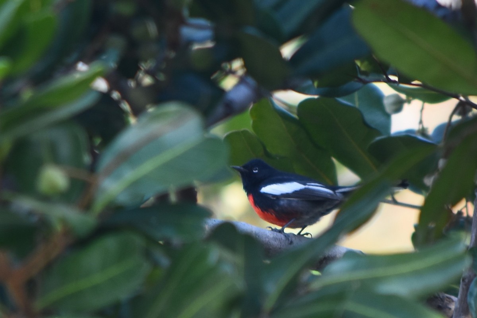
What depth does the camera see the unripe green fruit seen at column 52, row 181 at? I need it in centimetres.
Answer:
I'd estimate 47.2 cm.
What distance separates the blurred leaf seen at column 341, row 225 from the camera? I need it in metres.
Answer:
It's roughly 0.495 m from the lens.
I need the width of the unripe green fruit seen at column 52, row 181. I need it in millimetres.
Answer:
My estimate is 20 mm.
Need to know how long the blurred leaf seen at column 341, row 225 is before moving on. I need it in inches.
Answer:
5.6 in.
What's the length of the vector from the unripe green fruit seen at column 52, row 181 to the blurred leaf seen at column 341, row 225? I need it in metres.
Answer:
Approximately 0.180 m.
